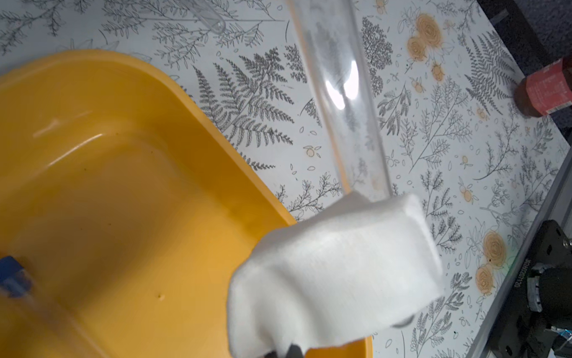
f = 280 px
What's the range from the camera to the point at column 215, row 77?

It's 24.6 cm away.

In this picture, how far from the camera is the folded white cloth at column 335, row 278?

About 8.5 cm from the camera.

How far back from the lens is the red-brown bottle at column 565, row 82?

About 36.8 cm.

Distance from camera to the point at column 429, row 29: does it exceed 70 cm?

no

